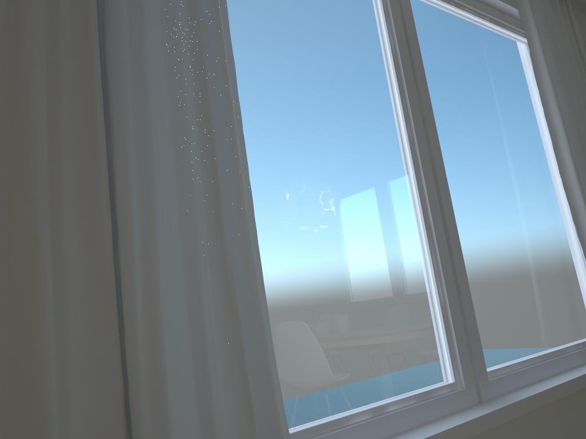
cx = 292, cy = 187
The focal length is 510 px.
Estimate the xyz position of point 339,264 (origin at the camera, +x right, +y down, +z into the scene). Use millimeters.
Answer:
(154, 256, 1676)

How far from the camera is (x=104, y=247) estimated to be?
1.05 metres

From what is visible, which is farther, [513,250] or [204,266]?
[513,250]

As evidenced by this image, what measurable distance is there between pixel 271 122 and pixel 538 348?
1.60 meters

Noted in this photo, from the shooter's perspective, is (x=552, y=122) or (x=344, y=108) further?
(x=552, y=122)

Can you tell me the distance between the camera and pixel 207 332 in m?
1.10

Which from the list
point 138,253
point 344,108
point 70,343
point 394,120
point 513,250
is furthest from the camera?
point 513,250

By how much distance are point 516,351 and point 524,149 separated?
3.56 feet

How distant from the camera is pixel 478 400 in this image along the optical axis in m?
1.89

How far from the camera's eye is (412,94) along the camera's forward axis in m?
2.14

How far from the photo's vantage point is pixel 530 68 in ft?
9.89

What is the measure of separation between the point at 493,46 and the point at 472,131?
0.69 metres

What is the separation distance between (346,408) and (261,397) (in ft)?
1.54

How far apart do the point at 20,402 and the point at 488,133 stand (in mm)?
2261

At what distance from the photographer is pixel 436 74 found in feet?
7.74

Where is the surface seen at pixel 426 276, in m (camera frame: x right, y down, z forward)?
(0.51, 0.34, 1.93)

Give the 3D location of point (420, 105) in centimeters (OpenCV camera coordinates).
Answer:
(55, -35, 217)

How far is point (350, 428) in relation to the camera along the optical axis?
148cm

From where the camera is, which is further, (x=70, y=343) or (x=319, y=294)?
(x=319, y=294)

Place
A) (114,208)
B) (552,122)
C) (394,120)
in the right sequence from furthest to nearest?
(552,122) > (394,120) > (114,208)

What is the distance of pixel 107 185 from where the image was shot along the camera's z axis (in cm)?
109

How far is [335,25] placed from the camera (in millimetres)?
2002

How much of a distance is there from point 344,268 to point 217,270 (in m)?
0.62
